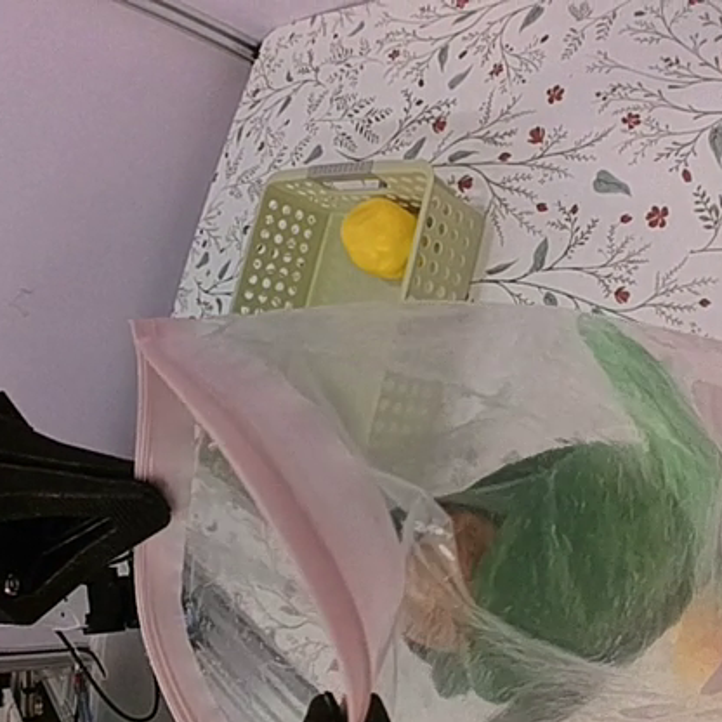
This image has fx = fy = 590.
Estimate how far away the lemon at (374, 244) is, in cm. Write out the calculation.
True size ≈ 6.1 cm
Edge pixels: (365, 272), (390, 202)
Size in the image = √((390 − 365)² + (272 − 202)²) = 74 px
Distance = focal length × true size ÷ size in the image = 590 × 6.1 ÷ 74 = 48.6 cm
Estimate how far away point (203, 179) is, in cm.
82.1
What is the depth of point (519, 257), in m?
0.42
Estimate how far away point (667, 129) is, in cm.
33.7
